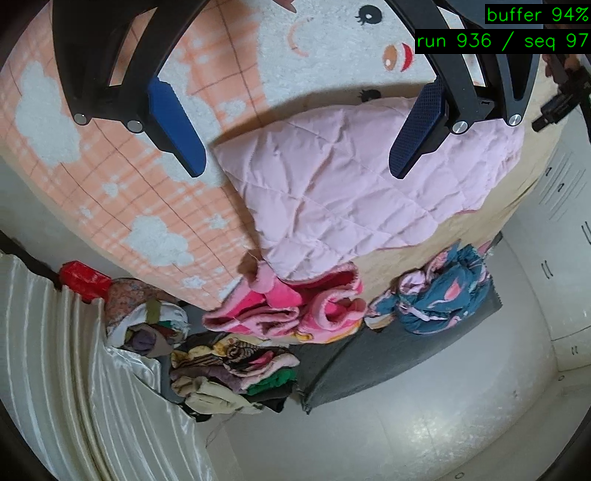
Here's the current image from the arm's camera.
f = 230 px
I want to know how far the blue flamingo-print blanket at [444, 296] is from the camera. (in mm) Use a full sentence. The distance between the camera and the blue flamingo-print blanket at [444, 296] comes out to 1006 mm.
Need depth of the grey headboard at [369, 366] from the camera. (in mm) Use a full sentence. Along the camera's viewing axis, the grey headboard at [369, 366] is 1635 mm out.
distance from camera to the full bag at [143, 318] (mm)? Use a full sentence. From the viewpoint of this photo, the full bag at [143, 318] is 988 mm away.
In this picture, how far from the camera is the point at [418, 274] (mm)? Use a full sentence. The camera sees the point at [418, 274] at a depth of 995 mm.
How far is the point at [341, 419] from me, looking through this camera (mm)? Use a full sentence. The range from the camera to the point at [341, 419] is 1569 mm.
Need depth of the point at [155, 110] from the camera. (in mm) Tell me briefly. The point at [155, 110] sits 56 mm from the camera.
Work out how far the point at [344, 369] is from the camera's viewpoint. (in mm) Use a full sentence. Along the camera's viewing axis, the point at [344, 369] is 1646 mm out.
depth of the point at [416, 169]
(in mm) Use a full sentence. The camera sees the point at [416, 169] at a depth of 241 mm.
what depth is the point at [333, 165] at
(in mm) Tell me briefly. The point at [333, 165] sits 225 mm from the camera.
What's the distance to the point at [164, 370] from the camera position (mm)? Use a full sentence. Looking through the camera, the point at [164, 370] is about 1212 mm away.
